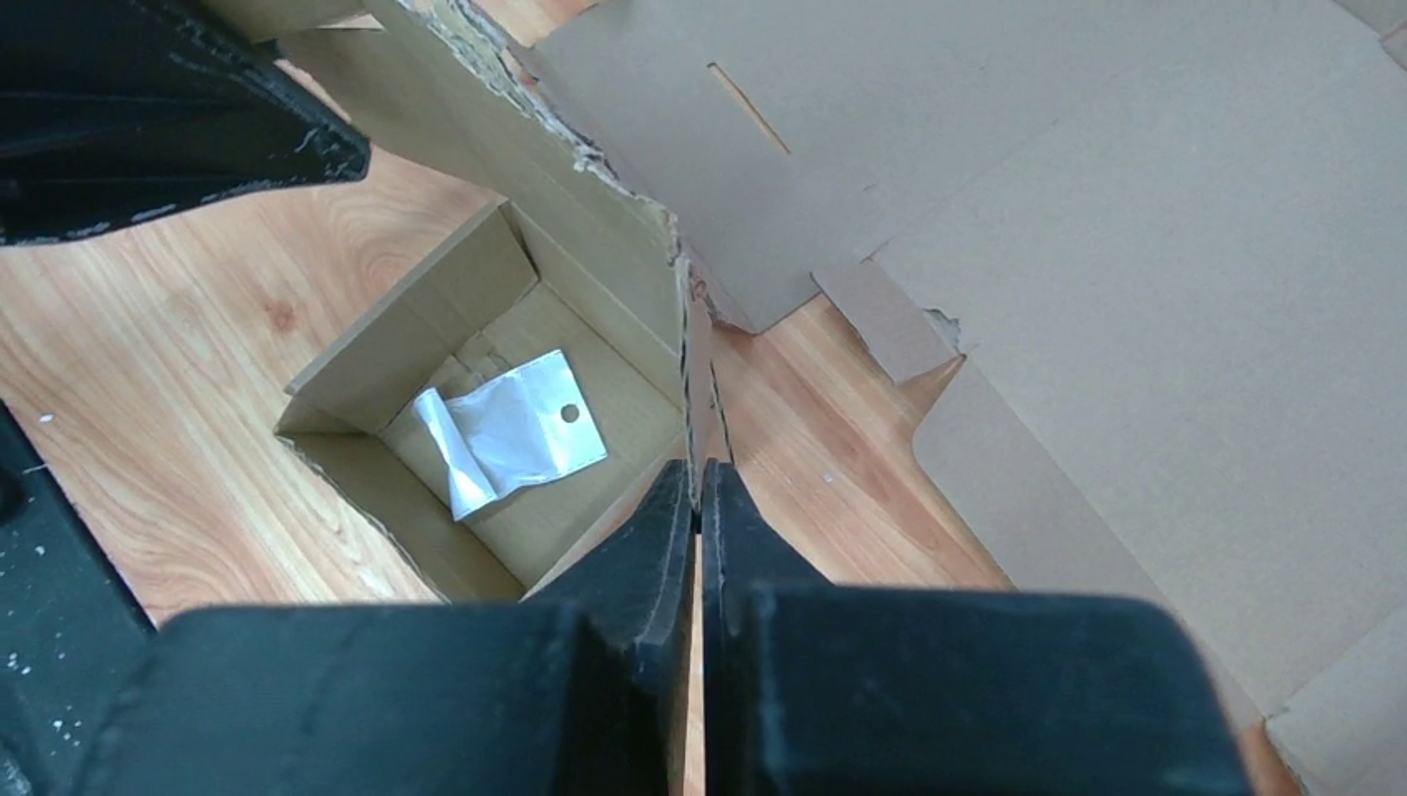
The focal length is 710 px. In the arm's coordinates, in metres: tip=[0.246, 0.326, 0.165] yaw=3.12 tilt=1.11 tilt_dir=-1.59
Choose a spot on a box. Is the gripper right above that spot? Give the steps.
Box: at (535, 282)
Going straight down, the gripper lands at: (688, 521)
Offset right in the picture ≈ -0.067 m
Offset up in the picture ≈ 0.104 m
Picture right, in the arm's axes = (cos(yaw), sin(yaw)) = (cos(3.12), sin(3.12)) = (-1.000, 0.022)
Picture up, in the arm's axes = (-sin(yaw), cos(yaw)) = (-0.022, -1.000)
Move = offset right · picture right + offset up · picture up = -0.067 · (-1.000, 0.022) + 0.104 · (-0.022, -1.000) = (0.065, -0.105) m
Target = tip + move = (0.246, 0.326) + (0.065, -0.105) = (0.311, 0.221) m
Distance to move = √(0.065² + (-0.105)²) = 0.123 m
Lined up (within 0.02 m)? 0.123 ≥ 0.02, so no
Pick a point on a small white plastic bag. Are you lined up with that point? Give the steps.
Small white plastic bag: at (515, 431)
Going straight down, the gripper lands at: (688, 521)
Offset right in the picture ≈ -0.074 m
Offset up in the picture ≈ 0.037 m
Picture right, in the arm's axes = (cos(yaw), sin(yaw)) = (cos(3.12), sin(3.12)) = (-1.000, 0.022)
Picture up, in the arm's axes = (-sin(yaw), cos(yaw)) = (-0.022, -1.000)
Move = offset right · picture right + offset up · picture up = -0.074 · (-1.000, 0.022) + 0.037 · (-0.022, -1.000) = (0.073, -0.039) m
Target = tip + move = (0.246, 0.326) + (0.073, -0.039) = (0.319, 0.287) m
Distance to move = √(0.073² + (-0.039)²) = 0.083 m
Lined up (within 0.02 m)? 0.083 ≥ 0.02, so no
